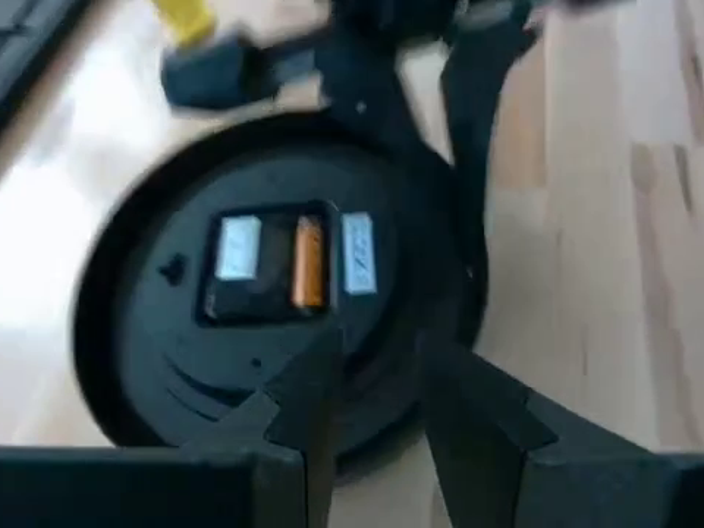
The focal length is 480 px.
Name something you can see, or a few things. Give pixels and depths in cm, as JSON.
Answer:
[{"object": "orange battery", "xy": [308, 264], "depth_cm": 21.7}]

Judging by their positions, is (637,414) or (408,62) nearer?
(637,414)

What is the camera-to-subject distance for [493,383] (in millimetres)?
77

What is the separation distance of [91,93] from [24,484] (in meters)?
0.426

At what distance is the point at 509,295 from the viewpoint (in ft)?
0.787

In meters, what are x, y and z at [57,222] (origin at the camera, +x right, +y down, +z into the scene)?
(-0.202, -0.029, 0.317)

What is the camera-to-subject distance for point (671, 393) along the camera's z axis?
20.7 cm

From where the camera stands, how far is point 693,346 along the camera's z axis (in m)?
0.215

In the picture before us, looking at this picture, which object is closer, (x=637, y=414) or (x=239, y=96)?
(x=239, y=96)

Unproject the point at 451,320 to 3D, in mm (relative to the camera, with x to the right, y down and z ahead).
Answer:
(43, 24, 207)

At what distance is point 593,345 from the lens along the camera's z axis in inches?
8.74

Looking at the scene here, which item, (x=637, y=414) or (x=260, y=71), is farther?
(x=637, y=414)

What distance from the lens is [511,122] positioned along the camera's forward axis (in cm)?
29.3

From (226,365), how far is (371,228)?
0.294 ft

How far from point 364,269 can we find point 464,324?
5.0 cm

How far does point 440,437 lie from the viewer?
0.291 ft

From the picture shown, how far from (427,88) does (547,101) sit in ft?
0.248

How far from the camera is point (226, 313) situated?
0.214 meters
